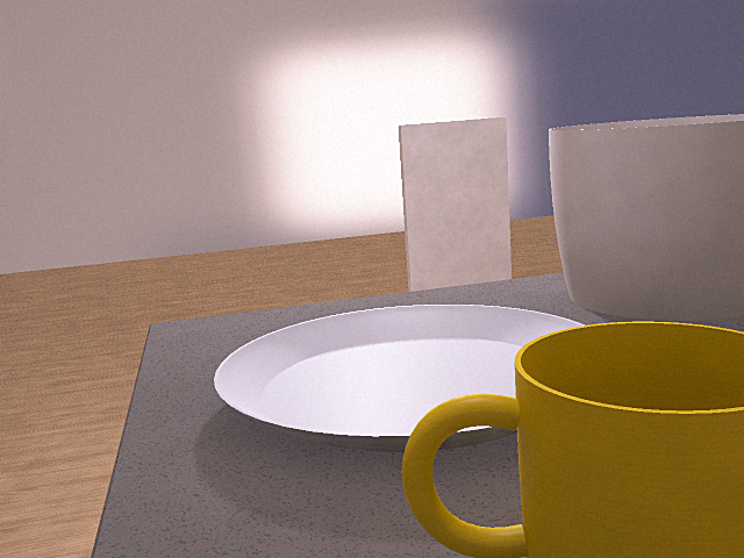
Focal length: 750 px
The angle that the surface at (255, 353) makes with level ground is 40 degrees.
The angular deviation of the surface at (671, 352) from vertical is 0 degrees.
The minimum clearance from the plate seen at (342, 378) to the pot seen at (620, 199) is 7.9 cm.
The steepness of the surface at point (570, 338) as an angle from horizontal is 90 degrees.
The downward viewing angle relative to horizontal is 12 degrees.
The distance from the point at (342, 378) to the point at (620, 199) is 23.5 cm.
